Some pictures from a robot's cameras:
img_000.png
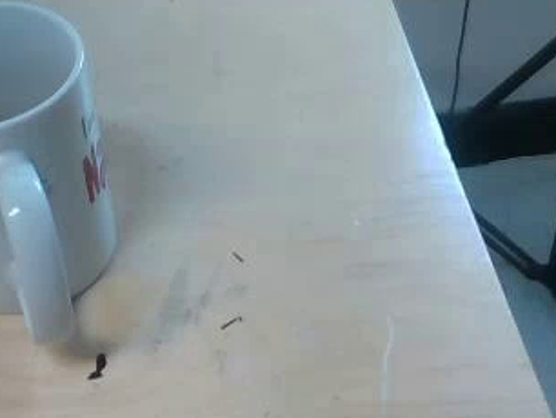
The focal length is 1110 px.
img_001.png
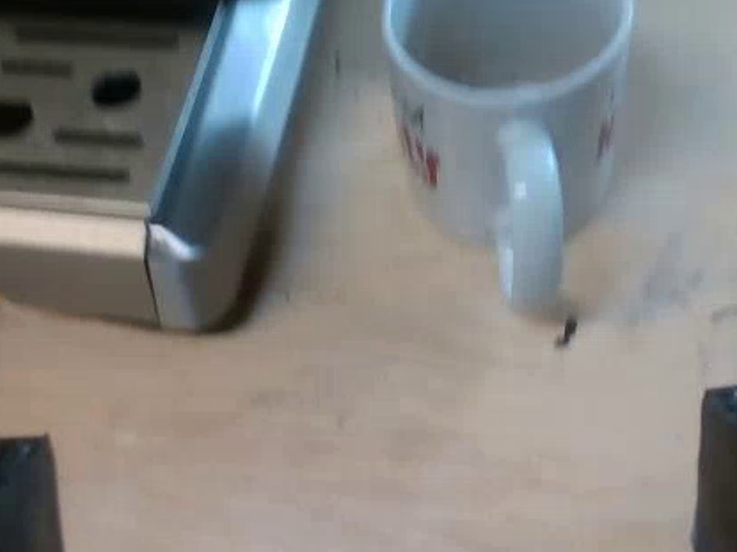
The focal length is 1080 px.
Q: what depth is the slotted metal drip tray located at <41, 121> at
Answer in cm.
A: 39.5
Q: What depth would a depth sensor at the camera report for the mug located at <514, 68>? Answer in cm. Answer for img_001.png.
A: 42.2
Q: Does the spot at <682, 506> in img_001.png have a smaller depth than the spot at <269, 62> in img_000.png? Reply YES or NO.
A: YES.
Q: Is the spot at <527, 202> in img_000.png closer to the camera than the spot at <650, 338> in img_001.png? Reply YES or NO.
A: NO.
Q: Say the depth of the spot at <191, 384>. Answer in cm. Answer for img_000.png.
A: 41.5
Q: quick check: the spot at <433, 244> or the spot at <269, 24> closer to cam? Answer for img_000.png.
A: spot at <433, 244>
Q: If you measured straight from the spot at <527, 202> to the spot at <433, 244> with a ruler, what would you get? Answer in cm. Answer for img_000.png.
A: 110.9
